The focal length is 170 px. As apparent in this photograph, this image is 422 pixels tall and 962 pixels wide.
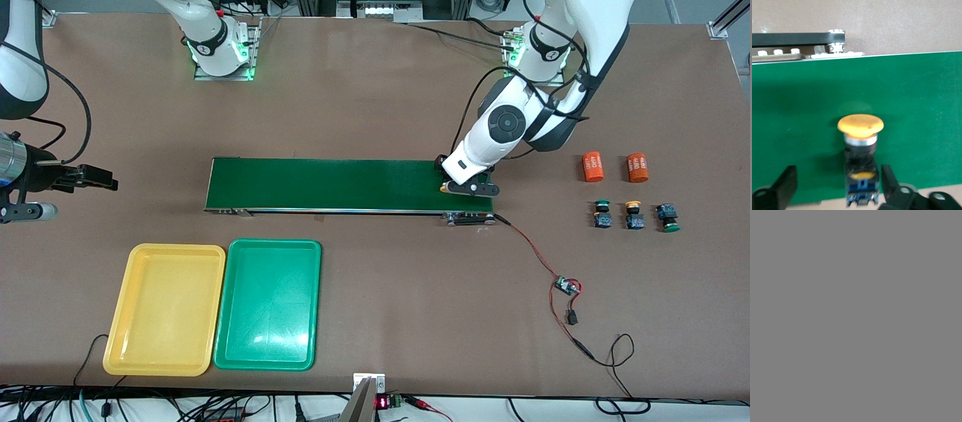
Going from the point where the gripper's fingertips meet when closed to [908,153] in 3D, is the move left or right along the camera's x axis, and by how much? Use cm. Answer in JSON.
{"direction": "right", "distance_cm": 7.1}

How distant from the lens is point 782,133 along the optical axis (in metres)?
0.16

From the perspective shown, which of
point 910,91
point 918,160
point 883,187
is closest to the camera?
point 883,187

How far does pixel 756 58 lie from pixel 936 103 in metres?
0.17

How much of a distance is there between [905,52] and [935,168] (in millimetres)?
144

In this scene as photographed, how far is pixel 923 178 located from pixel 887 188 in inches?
3.24

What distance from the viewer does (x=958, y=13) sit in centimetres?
21.9

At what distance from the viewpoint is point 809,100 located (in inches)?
6.03

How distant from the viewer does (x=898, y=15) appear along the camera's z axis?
21.1cm

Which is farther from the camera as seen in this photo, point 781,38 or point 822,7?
point 822,7

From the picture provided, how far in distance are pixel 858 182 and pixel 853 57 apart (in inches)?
4.18

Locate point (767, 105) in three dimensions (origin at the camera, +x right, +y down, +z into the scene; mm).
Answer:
(-81, 0, 150)

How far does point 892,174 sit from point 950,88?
9.9cm

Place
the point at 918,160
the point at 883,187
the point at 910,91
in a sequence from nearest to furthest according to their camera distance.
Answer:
1. the point at 883,187
2. the point at 910,91
3. the point at 918,160

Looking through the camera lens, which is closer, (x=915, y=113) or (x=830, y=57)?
(x=830, y=57)

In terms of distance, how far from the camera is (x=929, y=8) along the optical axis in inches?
8.40

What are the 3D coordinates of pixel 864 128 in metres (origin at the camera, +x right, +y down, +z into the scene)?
(0.006, 0.020, 0.142)

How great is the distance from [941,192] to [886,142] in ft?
0.24

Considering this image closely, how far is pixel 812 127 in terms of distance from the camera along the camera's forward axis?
16.0cm

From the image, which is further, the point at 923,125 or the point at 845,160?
the point at 923,125

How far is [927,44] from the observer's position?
224 millimetres

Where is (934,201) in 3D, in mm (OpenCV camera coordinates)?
(45, 55, 98)

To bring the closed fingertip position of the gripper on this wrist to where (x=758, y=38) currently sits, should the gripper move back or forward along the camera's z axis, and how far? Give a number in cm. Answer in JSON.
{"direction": "back", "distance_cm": 1.9}

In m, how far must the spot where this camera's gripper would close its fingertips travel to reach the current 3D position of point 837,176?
0.02

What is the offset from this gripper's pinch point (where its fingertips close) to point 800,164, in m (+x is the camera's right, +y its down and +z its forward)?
(-0.040, -0.004, 0.006)

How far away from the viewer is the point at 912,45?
0.22 m

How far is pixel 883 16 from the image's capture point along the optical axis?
209 millimetres
